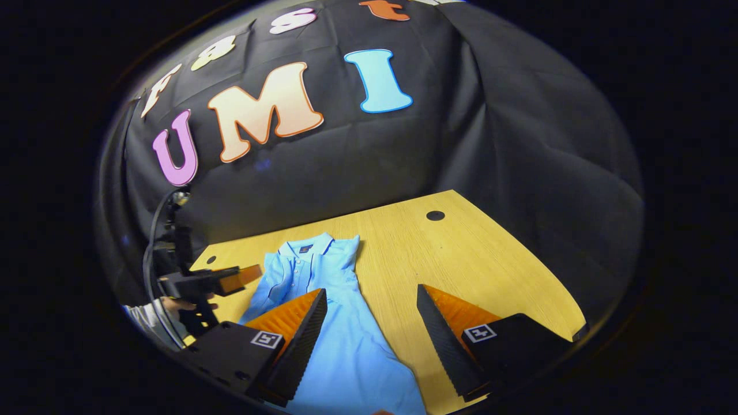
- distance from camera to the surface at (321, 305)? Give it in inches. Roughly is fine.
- Its depth is about 5 inches.
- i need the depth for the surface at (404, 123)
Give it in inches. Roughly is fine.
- Close to 20 inches.
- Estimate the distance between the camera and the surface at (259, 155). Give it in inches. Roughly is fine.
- Around 18 inches.
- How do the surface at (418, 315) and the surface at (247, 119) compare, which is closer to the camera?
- It looks like the surface at (418, 315) is nearer.
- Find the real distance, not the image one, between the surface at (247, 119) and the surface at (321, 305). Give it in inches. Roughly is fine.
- 23 inches
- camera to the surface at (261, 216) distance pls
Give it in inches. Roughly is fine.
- It's 22 inches away.
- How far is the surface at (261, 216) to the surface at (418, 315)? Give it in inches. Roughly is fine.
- Approximately 23 inches.
